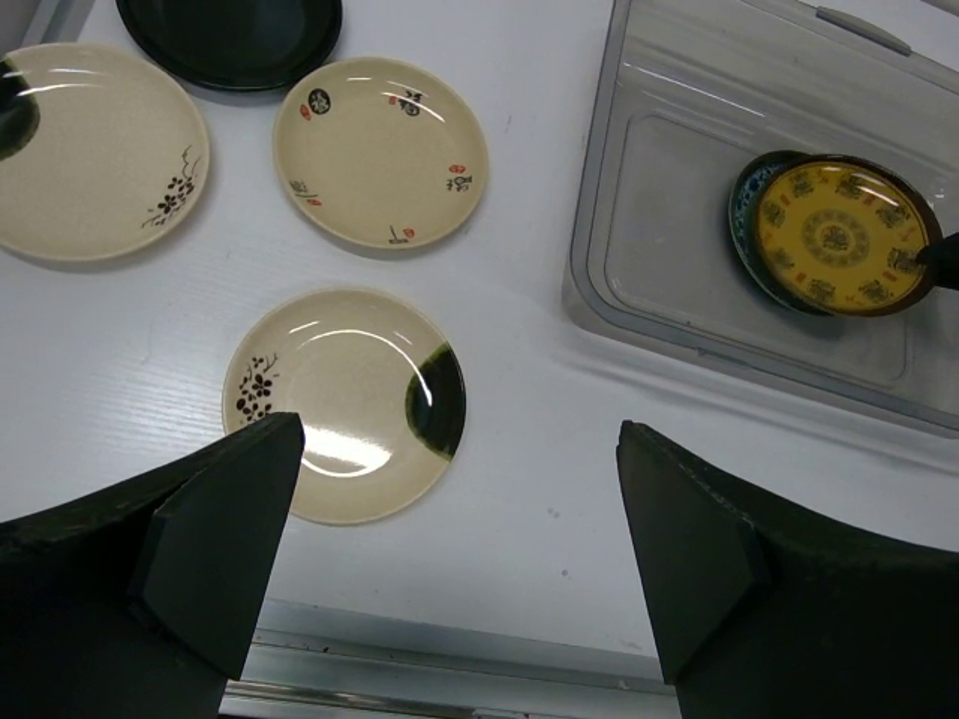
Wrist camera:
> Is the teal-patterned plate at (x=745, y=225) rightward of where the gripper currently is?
yes
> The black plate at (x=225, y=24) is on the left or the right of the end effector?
left
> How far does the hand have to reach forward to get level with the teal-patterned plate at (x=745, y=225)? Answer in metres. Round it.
0.31 metres
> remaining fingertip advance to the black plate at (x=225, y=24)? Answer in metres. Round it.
0.37 metres
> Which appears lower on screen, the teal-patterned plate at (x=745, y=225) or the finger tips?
the finger tips
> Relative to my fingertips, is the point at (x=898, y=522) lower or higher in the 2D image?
lower
